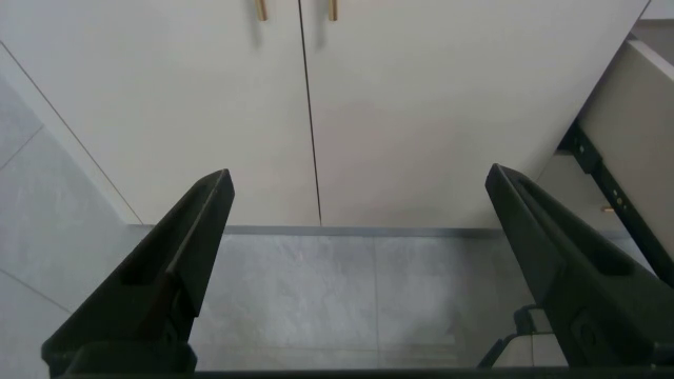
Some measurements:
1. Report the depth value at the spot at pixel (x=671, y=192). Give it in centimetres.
Depth: 41.1 centimetres.
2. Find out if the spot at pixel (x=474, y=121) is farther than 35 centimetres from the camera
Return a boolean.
True
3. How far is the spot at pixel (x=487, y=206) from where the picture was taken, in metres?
It's 0.722 metres away.
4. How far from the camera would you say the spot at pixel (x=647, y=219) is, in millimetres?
Around 443 millimetres.
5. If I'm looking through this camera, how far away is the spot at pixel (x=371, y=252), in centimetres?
87.4 centimetres from the camera.
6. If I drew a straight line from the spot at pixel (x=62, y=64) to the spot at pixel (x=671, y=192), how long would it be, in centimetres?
I get 81.2 centimetres.
